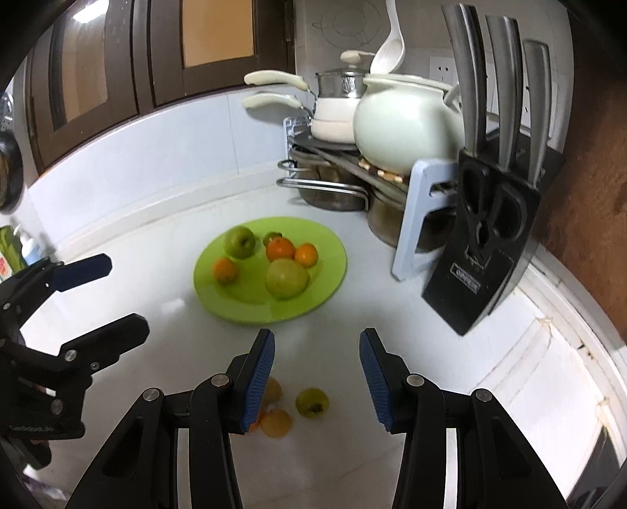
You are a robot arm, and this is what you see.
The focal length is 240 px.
> What's the camera depth reading for point (283, 374), in centimeters?
23.2 cm, roughly.
> Which of point (370, 455) and point (202, 113) is the camera farther from?
Point (202, 113), by depth.
> What's the camera's distance to point (227, 182), in centimeters?
About 51.9 cm from the camera.
> Estimate, in the real 3D scene, the distance from point (486, 383) to point (202, 113). In centimeters, please.
Roughly 67.4 cm.
> What distance is point (392, 69) from the camera at, in centimeters?
Roughly 25.9 cm from the viewpoint.
> Is point (138, 187) or is point (486, 383) the farther one from the camera?
Point (138, 187) is further away.
